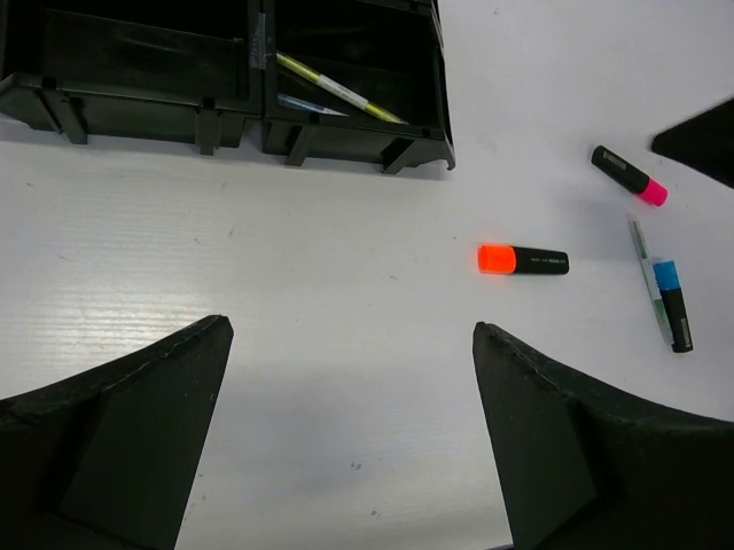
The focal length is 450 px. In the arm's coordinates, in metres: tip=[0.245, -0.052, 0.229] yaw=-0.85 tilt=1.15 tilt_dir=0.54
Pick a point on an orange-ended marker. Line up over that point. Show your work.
Orange-ended marker: at (496, 258)
Spot straight below the gripper: (257, 360)
Error right in the image ≈ 0.213 m
Error up in the image ≈ 0.099 m
Image right, in the arm's axes = (cos(yaw), sin(yaw)) = (cos(-0.85), sin(-0.85)) = (0.660, -0.751)
Image up, in the arm's axes = (-sin(yaw), cos(yaw)) = (0.751, 0.660)
Move = error right × image right + error up × image up = 0.213 × (0.660, -0.751) + 0.099 × (0.751, 0.660) = (0.215, -0.095) m
New position = tip + move = (0.245, -0.052) + (0.215, -0.095) = (0.460, -0.147) m
Distance to move = √(0.215² + (-0.095)²) = 0.235 m
Lined up before moving (within 0.02 m)? 0.235 ≥ 0.02, so no
